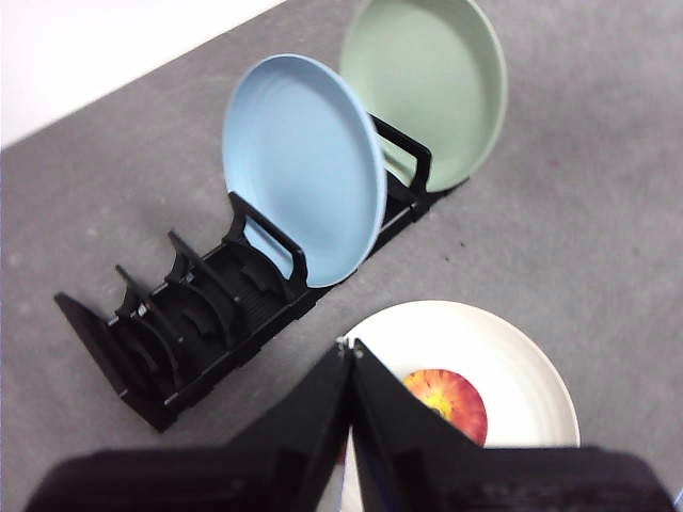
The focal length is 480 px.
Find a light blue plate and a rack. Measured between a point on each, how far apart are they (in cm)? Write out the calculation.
Light blue plate: at (302, 154), depth ≈ 44.5 cm
Rack: at (176, 336), depth ≈ 37.1 cm
Offset across the image ≈ 17.9 cm
Depth offset = 44.5 − 37.1 = 7.4 cm
Total distance = √(offset across the image² + depth offset²) = √(17.9² + 7.4²) = 19.4 cm
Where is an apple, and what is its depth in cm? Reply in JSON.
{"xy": [442, 389], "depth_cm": 34.3}
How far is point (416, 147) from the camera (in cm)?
48.6
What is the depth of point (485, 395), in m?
0.400
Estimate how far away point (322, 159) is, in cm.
43.1
